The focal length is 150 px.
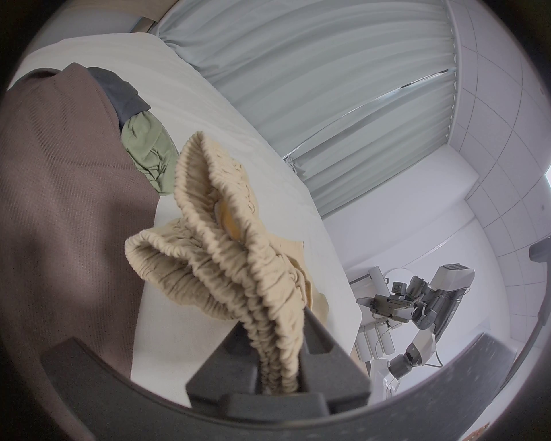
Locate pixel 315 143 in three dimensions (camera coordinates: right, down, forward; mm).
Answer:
(376, -730, 1283)

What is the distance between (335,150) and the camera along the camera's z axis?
4.428 feet

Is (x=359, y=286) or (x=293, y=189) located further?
(x=359, y=286)

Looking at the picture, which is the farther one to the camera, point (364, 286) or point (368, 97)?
point (364, 286)

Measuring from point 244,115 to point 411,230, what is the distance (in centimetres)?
245.7

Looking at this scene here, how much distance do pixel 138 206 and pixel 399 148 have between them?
2321 millimetres

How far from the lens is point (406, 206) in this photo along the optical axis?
5.535ft

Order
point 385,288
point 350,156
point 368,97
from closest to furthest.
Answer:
point 368,97 < point 350,156 < point 385,288

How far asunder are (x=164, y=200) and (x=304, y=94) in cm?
121.0

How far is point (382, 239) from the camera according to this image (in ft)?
5.931

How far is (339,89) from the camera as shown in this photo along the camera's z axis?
0.865 meters

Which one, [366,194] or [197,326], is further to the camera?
[366,194]

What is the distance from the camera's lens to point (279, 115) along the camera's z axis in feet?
3.318

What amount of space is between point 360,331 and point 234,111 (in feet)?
9.982

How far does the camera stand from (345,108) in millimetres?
1005

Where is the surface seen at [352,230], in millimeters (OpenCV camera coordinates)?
(1138, 142, 2044)

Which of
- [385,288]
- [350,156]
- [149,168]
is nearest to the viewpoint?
[149,168]

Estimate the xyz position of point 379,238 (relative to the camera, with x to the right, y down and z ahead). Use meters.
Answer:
(1.472, 0.253, 1.826)

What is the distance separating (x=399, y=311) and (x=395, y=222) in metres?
2.099

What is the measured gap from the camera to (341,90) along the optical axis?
86.9 centimetres

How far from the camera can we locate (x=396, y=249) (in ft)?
6.918

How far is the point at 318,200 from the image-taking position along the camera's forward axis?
76.63 inches

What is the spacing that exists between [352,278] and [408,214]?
55.16 inches
